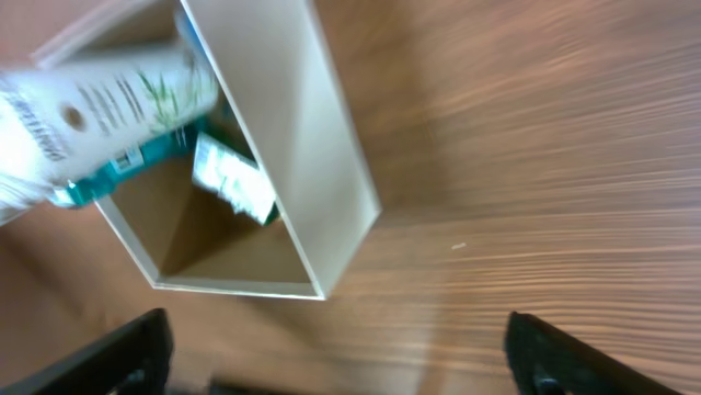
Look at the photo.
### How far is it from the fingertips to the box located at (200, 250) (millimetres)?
about 299 mm

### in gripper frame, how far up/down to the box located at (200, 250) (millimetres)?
126 mm down

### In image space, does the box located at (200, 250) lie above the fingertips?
yes

